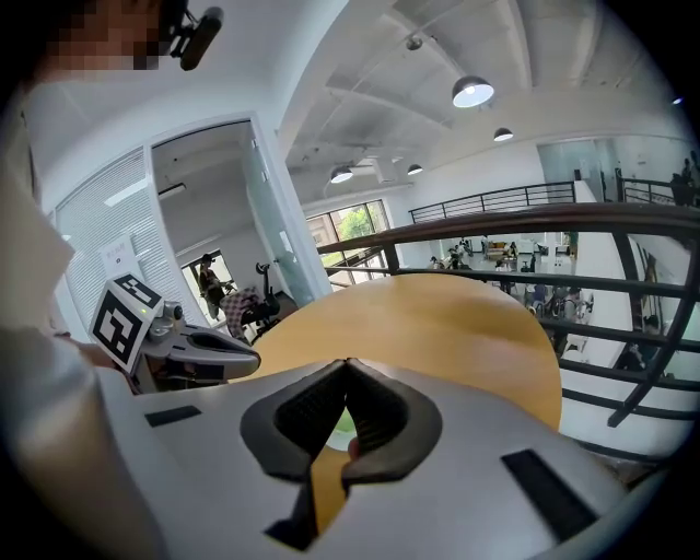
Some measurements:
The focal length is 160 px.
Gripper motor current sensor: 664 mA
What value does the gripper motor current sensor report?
664 mA
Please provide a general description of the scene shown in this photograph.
The photograph is a wide-angle view from a gripper on the upper level of a bright, white-walled building. A rounded wooden tabletop stands beside a dark railing that overlooks a lower floor where people and furniture are visible. On the left are a second gripper-like device and an open doorway leading to another room.
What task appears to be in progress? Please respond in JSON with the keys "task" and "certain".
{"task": "handling a small, partly hidden item at the table with a gripper", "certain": false}
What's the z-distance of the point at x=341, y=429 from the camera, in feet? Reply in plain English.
I'd say 0.8 ft.
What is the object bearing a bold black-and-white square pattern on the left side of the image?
A fiducial marker block
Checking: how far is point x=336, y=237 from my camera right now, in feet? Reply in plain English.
Close to 17.2 ft.
